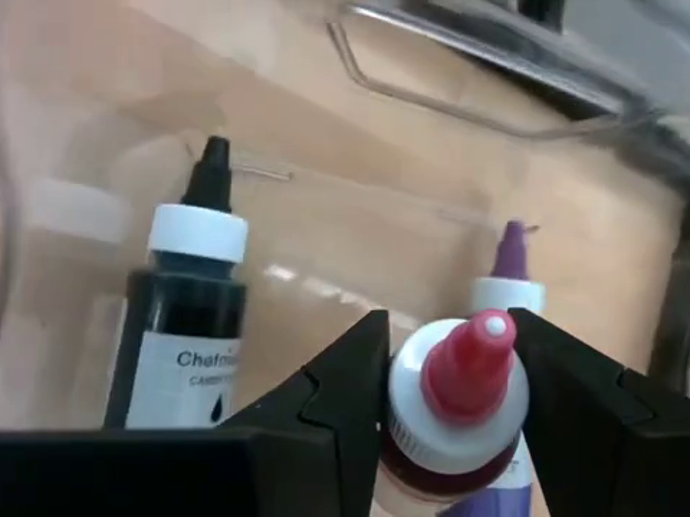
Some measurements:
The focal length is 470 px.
**Whats the length of the white cap seen at (193, 230)
[A] 1.1 inches [B] 2.2 inches**
[A] 1.1 inches

**Width of the white cap seen at (193, 230) please.**
0.6 inches.

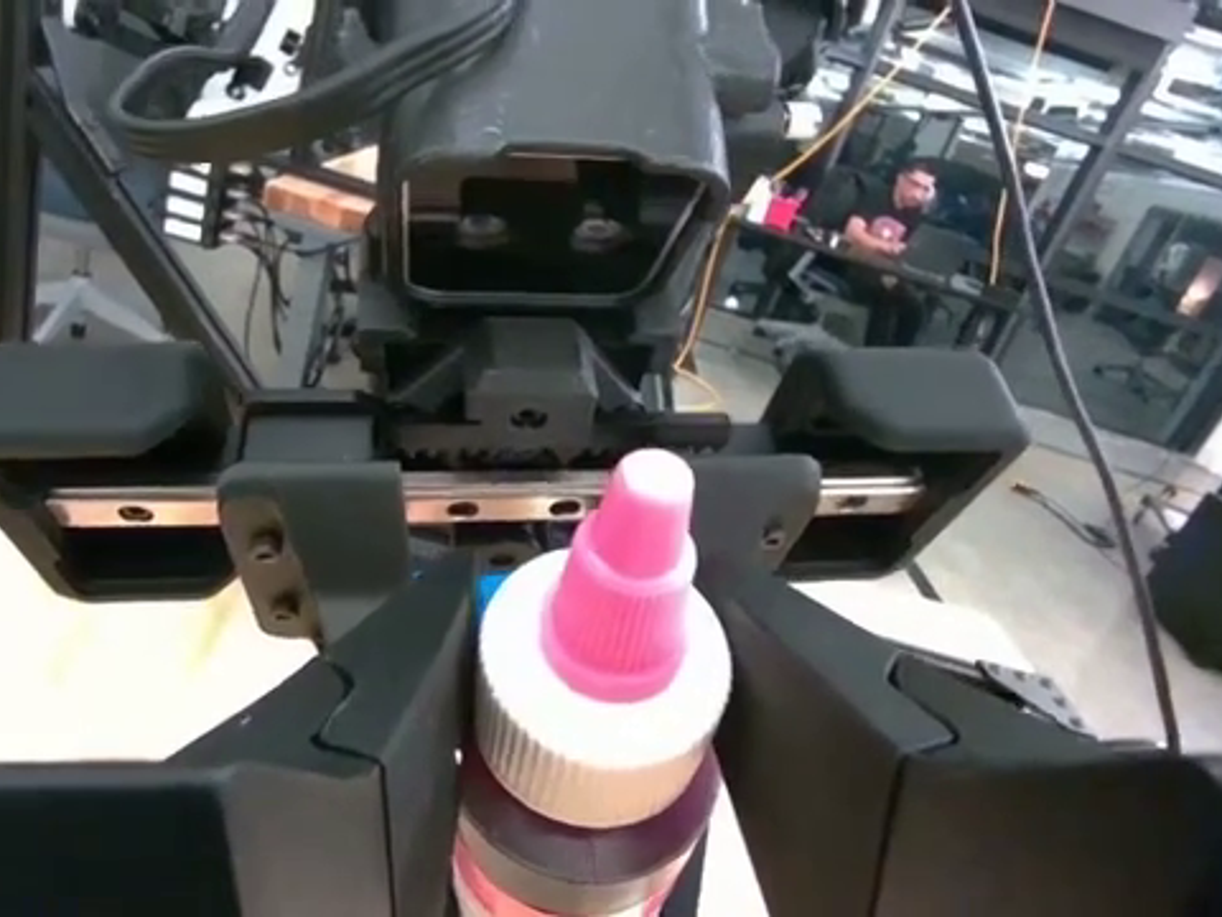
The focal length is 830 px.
**Whats the length of the pink nozzle seen at (614, 627)**
0.9 inches.

**Width of the pink nozzle seen at (614, 627) please.
[A] 0.4 inches [B] 0.9 inches**
[A] 0.4 inches

